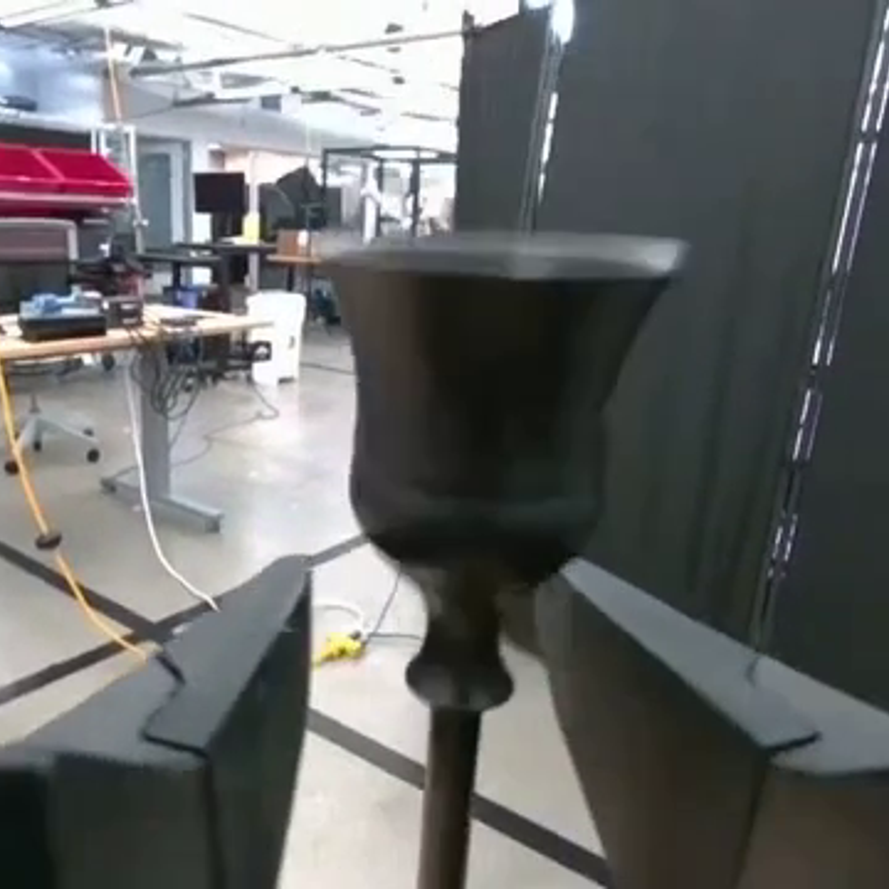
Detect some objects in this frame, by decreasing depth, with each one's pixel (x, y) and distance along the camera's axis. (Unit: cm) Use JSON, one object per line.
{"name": "black monitor", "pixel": [221, 193], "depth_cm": 548.1}
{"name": "red storage bin", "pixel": [85, 174], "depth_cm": 485.7}

